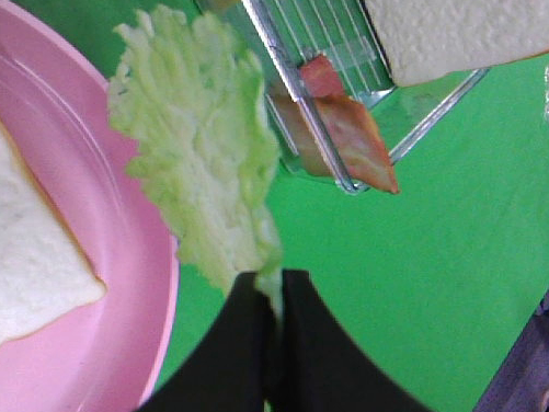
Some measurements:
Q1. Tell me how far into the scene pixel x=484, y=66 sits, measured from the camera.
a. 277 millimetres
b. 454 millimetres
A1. a

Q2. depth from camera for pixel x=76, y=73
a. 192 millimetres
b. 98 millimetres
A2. a

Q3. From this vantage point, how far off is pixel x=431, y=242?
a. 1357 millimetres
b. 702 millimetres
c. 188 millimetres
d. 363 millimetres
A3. d

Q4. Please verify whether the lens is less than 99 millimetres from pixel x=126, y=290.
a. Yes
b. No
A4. b

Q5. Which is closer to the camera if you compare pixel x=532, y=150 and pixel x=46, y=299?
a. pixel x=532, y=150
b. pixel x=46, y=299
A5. b

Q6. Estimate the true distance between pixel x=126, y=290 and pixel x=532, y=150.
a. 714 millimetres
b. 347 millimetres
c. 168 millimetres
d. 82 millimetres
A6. b

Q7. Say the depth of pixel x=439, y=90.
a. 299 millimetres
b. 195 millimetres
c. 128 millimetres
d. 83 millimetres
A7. a

